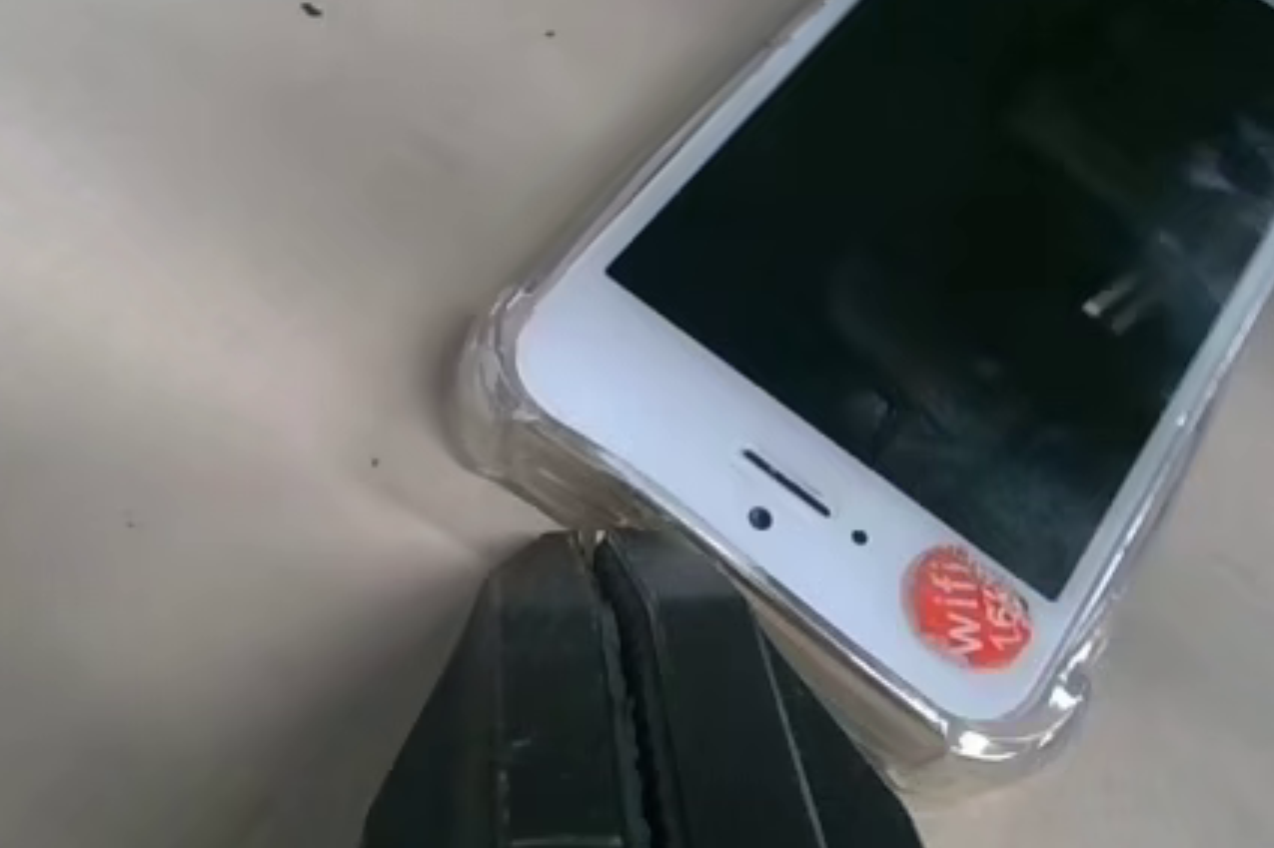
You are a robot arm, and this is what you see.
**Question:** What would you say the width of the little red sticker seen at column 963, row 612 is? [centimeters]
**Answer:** 1.2 centimeters.

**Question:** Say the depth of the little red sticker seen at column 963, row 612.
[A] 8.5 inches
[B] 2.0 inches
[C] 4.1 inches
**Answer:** [C] 4.1 inches

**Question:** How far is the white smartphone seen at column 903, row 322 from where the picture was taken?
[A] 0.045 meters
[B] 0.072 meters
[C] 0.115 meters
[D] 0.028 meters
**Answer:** [C] 0.115 meters

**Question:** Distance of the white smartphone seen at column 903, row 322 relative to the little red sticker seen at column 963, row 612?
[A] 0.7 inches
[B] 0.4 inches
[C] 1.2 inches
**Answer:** [C] 1.2 inches

